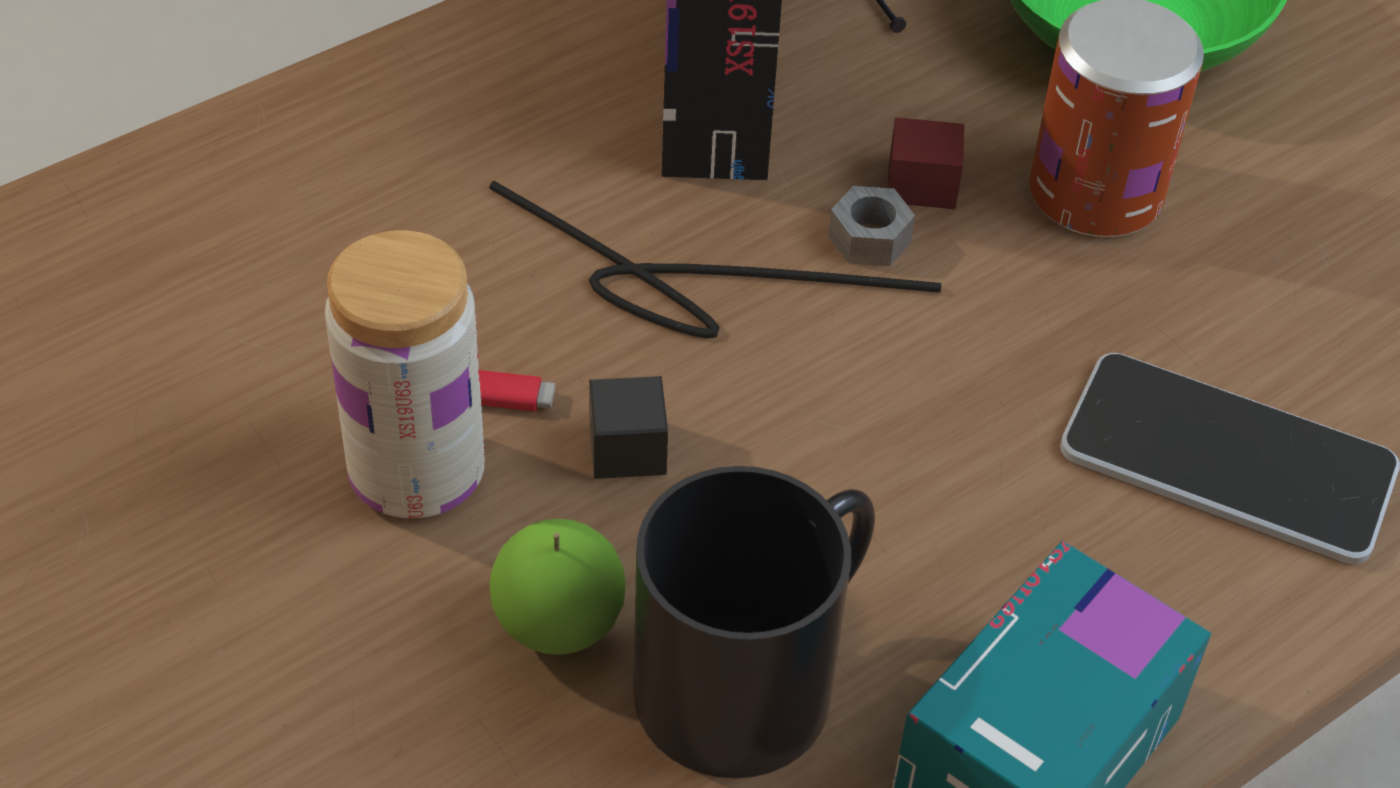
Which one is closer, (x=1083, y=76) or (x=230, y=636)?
(x=230, y=636)

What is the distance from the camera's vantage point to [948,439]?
3.491 feet

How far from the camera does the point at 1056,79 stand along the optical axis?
111.0 cm

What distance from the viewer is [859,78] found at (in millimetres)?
1239

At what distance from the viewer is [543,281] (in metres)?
1.125

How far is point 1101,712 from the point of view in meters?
0.882

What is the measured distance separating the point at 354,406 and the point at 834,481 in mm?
238

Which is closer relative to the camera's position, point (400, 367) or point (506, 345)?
point (400, 367)

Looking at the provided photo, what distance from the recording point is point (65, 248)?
1.128m

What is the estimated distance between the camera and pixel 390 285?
0.932 m

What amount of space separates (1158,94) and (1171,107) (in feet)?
0.051

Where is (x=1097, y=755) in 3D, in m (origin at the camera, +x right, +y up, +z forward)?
(0.161, -0.146, 0.868)

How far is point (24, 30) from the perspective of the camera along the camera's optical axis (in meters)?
2.178

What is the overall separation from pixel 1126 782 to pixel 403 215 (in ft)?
1.596

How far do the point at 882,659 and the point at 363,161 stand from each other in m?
0.417

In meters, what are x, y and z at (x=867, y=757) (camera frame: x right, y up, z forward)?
(0.074, -0.160, 0.944)

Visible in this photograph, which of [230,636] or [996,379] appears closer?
[230,636]

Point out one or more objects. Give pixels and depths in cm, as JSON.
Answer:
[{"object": "mug", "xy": [742, 582], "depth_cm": 97.0}]
